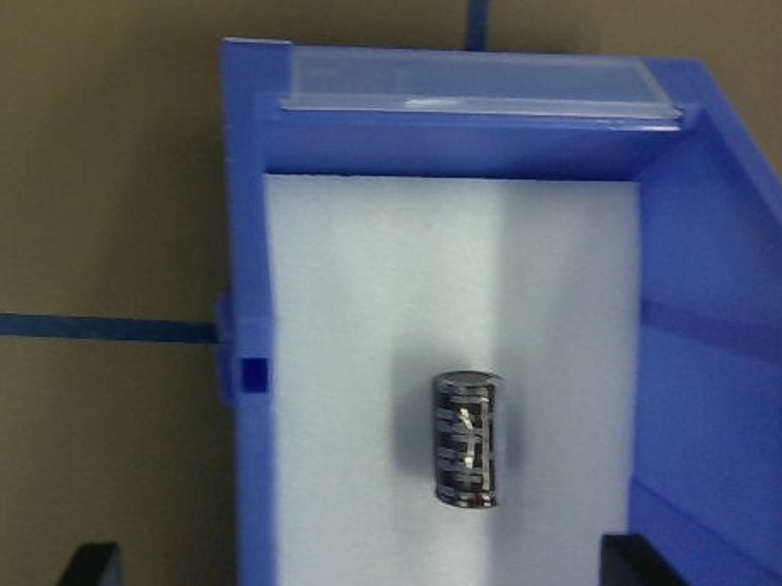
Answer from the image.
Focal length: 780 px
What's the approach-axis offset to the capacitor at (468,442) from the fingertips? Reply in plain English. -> 16.4 centimetres in the pointing direction.
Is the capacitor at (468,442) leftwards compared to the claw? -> No.
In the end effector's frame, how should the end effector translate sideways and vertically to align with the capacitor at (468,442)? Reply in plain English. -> Shift 5.9 centimetres to the right and 3.0 centimetres down.
